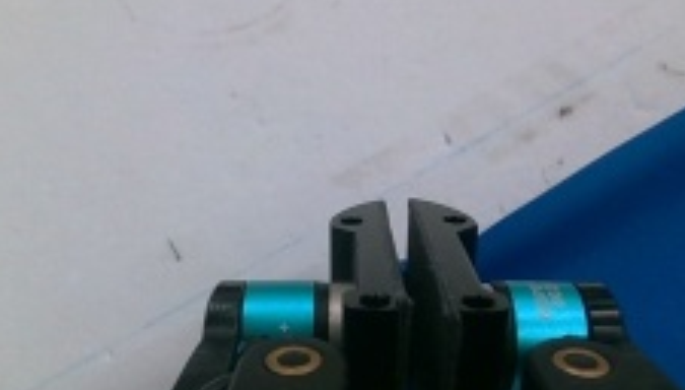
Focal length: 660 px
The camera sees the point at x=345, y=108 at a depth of 6.2 in.
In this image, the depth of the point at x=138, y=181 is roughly 5.7 in.
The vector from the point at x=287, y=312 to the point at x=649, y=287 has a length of 2.8 in.
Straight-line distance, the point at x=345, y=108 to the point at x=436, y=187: 1.2 in.
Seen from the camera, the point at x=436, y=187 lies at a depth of 5.7 in.
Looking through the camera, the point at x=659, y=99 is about 6.4 in away.
